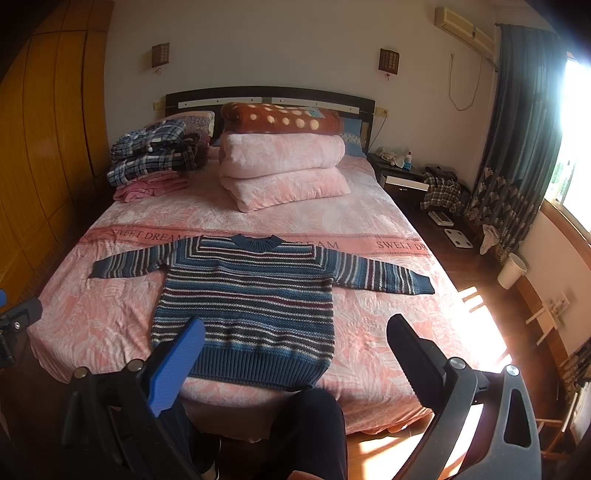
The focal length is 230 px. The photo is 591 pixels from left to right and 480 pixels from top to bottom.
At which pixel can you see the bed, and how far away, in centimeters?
(369, 332), 57.8 centimeters

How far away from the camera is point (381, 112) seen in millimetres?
1775

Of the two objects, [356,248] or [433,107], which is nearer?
[356,248]

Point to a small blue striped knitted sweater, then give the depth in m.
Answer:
(251, 299), 0.621 m

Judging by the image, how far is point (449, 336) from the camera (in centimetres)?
57.2

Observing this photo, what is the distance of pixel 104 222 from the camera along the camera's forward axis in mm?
872

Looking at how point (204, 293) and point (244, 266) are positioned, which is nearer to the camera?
point (204, 293)

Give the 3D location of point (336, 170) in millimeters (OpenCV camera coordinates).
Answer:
(221, -433, 1147)

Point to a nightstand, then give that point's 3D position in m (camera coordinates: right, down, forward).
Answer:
[406,177], at (0.987, -0.662, 1.763)

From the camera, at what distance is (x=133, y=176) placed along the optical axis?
97.5 cm

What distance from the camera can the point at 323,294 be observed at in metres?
0.66

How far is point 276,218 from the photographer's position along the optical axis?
97.5cm

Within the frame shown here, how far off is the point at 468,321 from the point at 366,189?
0.98 m

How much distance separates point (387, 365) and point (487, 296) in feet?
5.09

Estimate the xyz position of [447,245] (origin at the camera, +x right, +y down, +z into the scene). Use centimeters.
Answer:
(142.8, -6.1, 179.5)

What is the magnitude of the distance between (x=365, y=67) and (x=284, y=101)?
0.85 meters

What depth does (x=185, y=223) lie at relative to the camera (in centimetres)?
88.9

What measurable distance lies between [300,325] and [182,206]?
0.81 meters

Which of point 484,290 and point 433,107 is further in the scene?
point 433,107

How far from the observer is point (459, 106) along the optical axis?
162.1 cm

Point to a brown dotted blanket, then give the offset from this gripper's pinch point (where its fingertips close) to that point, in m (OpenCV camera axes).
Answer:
[280,119], offset (-0.065, -0.605, 0.731)
